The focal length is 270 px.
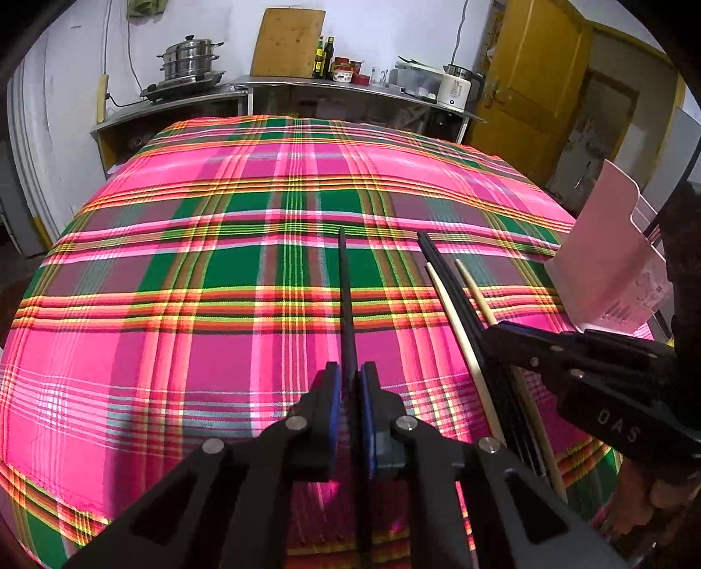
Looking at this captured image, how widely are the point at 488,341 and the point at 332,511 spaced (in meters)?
0.119

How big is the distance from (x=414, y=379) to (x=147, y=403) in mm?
135

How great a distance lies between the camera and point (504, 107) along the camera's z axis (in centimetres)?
100.6

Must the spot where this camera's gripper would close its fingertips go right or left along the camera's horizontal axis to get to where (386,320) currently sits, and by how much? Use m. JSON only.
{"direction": "right", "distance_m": 0.023}

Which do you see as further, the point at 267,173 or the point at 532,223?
the point at 532,223

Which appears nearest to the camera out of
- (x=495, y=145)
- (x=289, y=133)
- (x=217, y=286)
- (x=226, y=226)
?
(x=217, y=286)

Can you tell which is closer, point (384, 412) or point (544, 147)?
point (384, 412)

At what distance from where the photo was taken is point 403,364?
0.135 m

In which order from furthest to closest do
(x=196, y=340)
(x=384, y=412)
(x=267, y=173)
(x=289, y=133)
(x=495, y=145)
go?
(x=495, y=145)
(x=289, y=133)
(x=267, y=173)
(x=196, y=340)
(x=384, y=412)

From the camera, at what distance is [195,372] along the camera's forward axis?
112mm

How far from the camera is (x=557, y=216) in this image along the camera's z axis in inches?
13.16

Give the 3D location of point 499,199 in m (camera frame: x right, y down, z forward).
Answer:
(0.206, -0.136, 0.304)

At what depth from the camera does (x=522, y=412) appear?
0.396 ft

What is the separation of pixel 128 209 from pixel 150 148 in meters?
0.211

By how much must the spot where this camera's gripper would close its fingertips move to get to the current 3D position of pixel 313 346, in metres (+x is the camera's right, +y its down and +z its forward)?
(-0.016, -0.012, 0.003)

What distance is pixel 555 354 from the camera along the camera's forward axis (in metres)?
0.097

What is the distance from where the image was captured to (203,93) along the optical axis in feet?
2.315

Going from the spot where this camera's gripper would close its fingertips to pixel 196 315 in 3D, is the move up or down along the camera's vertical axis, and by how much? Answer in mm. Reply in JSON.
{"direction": "up", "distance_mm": 27}

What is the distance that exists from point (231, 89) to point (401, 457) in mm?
1193

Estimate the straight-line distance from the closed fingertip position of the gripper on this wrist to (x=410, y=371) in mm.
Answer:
33

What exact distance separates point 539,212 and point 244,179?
410 mm

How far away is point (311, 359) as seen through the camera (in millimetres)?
129

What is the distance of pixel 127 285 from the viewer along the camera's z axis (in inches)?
5.25

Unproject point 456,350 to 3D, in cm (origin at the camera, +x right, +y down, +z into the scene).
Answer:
(6.3, 2.8, 14.4)

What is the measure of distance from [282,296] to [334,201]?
10.8 centimetres

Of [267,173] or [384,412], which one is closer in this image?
[384,412]

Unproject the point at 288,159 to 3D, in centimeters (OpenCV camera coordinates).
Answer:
(-6.3, -15.4, 26.2)
